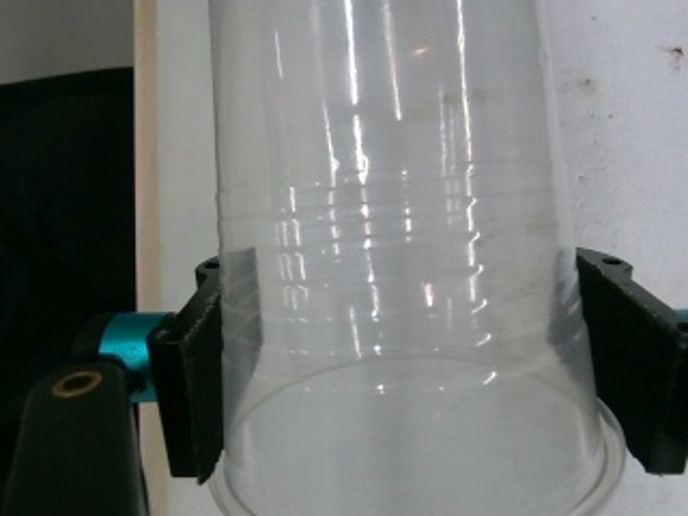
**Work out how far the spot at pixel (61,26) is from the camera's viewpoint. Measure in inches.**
39.3 in

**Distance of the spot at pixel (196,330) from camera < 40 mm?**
no

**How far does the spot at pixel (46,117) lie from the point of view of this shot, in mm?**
377 mm

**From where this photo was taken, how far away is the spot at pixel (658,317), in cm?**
7.6 cm

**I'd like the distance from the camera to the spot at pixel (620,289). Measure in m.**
0.085 m

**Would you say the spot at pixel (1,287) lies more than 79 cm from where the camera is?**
no

